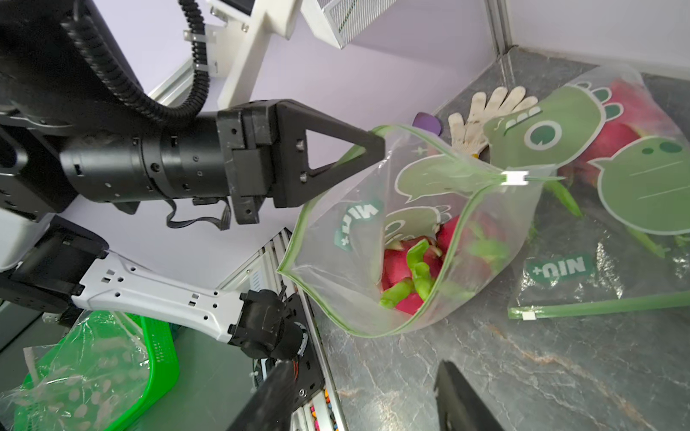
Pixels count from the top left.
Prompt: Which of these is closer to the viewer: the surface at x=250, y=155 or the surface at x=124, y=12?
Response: surface at x=250, y=155

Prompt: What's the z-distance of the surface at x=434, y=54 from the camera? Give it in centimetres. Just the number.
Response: 67.4

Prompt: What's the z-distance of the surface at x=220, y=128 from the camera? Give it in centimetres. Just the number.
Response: 16.0

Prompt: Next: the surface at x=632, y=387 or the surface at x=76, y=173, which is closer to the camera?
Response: surface at x=76, y=173

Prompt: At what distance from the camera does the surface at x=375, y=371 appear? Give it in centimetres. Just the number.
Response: 43.5

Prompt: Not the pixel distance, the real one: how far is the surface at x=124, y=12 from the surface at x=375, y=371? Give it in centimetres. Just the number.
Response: 66.2

